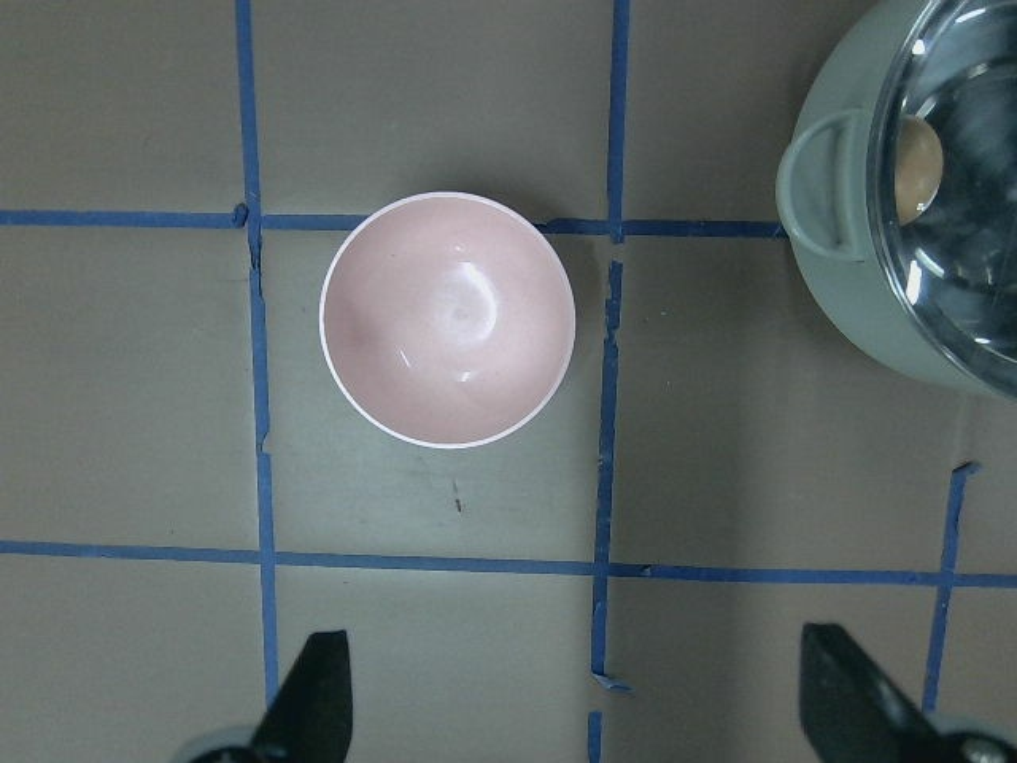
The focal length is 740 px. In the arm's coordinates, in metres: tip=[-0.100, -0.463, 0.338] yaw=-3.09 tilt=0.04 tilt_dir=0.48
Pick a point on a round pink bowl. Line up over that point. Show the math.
Round pink bowl: at (447, 313)
Where the gripper would land: (553, 403)
Gap right in the picture ≈ -0.069 m
Gap up in the picture ≈ 0.063 m
Picture right, in the arm's axes = (cos(yaw), sin(yaw)) = (cos(-3.09), sin(-3.09)) = (-0.999, -0.052)
Picture up, in the arm's axes = (-sin(yaw), cos(yaw)) = (0.052, -0.999)
Move = gap right * picture right + gap up * picture up = -0.069 * (-0.999, -0.052) + 0.063 * (0.052, -0.999) = (0.072, -0.059) m
Goal = tip + move = (-0.100, -0.463) + (0.072, -0.059) = (-0.028, -0.522) m
Distance to move = sqrt(0.072^2 + (-0.059)^2) = 0.093 m
Lined up before moving (within 0.02 m)? 0.093 >= 0.02, so no
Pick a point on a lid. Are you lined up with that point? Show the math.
Lid: at (941, 182)
Where the gripper would land: (553, 403)
Gap right in the picture ≈ 0.226 m
Gap up in the picture ≈ 0.134 m
Picture right, in the arm's axes = (cos(yaw), sin(yaw)) = (cos(-3.09), sin(-3.09)) = (-0.999, -0.052)
Picture up, in the arm's axes = (-sin(yaw), cos(yaw)) = (0.052, -0.999)
Move = gap right * picture right + gap up * picture up = 0.226 * (-0.999, -0.052) + 0.134 * (0.052, -0.999) = (-0.219, -0.146) m
Goal = tip + move = (-0.100, -0.463) + (-0.219, -0.146) = (-0.319, -0.609) m
Distance to move = sqrt((-0.219)^2 + (-0.146)^2) = 0.263 m
Lined up (within 0.02 m)? 0.263 >= 0.02, so no
